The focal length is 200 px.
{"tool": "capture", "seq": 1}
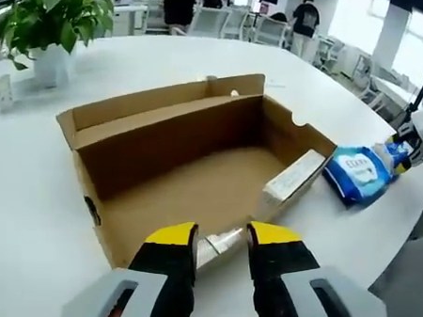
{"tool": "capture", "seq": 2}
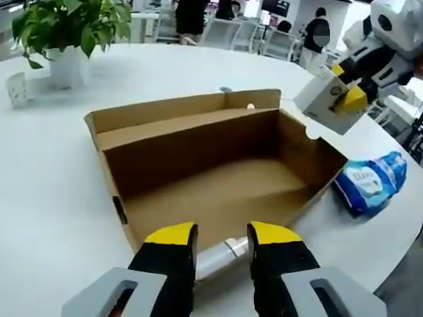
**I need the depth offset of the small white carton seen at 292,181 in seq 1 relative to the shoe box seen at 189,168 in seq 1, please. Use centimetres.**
-7.7

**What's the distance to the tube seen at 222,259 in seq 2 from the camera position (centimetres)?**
18.6

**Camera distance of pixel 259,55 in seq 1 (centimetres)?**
82.6

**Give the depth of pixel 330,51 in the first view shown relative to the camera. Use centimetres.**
345.9

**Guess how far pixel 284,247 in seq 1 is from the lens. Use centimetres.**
7.9

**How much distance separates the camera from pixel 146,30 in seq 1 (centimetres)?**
242.9

